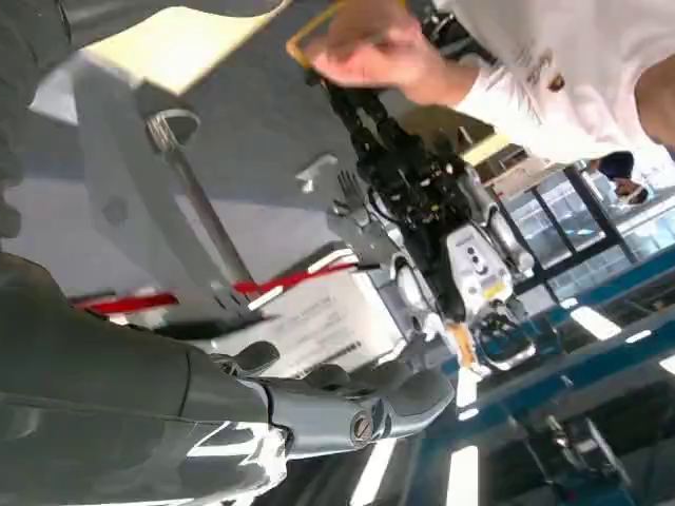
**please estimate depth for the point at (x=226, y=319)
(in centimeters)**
Approx. 132.3 cm

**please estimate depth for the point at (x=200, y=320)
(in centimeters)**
Approx. 131.4 cm

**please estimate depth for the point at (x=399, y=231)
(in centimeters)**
Approx. 211.0 cm

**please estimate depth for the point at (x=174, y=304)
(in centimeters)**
Approx. 134.5 cm

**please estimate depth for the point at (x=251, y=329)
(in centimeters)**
Approx. 135.6 cm

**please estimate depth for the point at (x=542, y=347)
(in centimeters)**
Approx. 432.7 cm

